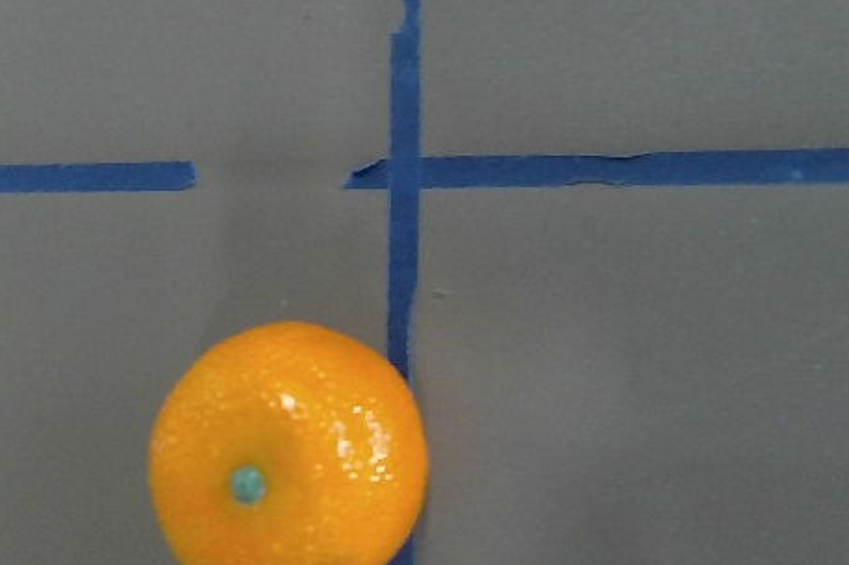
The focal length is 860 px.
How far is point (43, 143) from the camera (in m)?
0.305
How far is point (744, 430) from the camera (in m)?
0.239
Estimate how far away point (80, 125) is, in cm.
30.2
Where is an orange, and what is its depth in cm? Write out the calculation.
Pixel: (288, 445)
Opposite edges: (157, 508), (419, 421)
Size in pixels = sqrt((419 - 157)^2 + (508 - 421)^2) = 276 px
Actual size ≈ 7.2 cm
Depth = focal length * actual size / size in pixels = 860 * 7.2 / 276 = 22.4 cm
